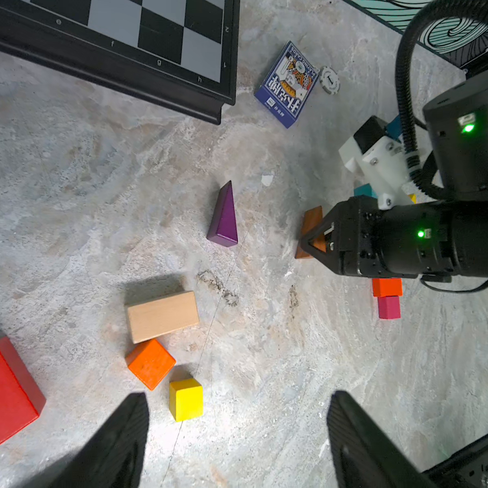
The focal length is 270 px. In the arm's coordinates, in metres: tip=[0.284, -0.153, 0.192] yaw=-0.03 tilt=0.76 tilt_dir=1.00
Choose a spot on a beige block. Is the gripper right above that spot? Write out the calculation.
Beige block: at (166, 314)
Where the gripper would land: (155, 340)
Error right in the image: about 0.008 m
Error up in the image: about 0.020 m
Image right, in the arm's axes = (cos(yaw), sin(yaw)) = (cos(-0.03), sin(-0.03)) = (1.000, -0.030)
Image up, in the arm's axes = (-sin(yaw), cos(yaw)) = (0.030, 1.000)
Move = error right * image right + error up * image up = 0.008 * (1.000, -0.030) + 0.020 * (0.030, 1.000) = (0.009, 0.020) m
Target = tip + move = (0.284, -0.153) + (0.009, 0.020) = (0.293, -0.133) m
Length of the move = sqrt(0.009^2 + 0.020^2) = 0.022 m
Lined up (within 0.02 m)? 0.022 >= 0.02, so no
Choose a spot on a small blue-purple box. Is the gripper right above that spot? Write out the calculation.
Small blue-purple box: at (283, 92)
Where the gripper would land: (155, 340)
Error right in the image: about 0.142 m
Error up in the image: about 0.267 m
Image right, in the arm's axes = (cos(yaw), sin(yaw)) = (cos(-0.03), sin(-0.03)) = (1.000, -0.030)
Image up, in the arm's axes = (-sin(yaw), cos(yaw)) = (0.030, 1.000)
Move = error right * image right + error up * image up = 0.142 * (1.000, -0.030) + 0.267 * (0.030, 1.000) = (0.150, 0.263) m
Target = tip + move = (0.284, -0.153) + (0.150, 0.263) = (0.434, 0.110) m
Length of the move = sqrt(0.150^2 + 0.263^2) = 0.303 m
Lined up (within 0.02 m)? 0.303 >= 0.02, so no
